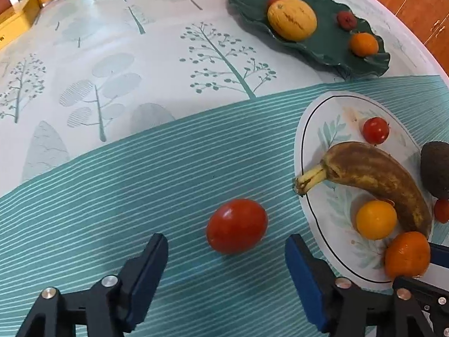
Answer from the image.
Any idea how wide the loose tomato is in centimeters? The physical width of the loose tomato comes out to 3.6 cm.
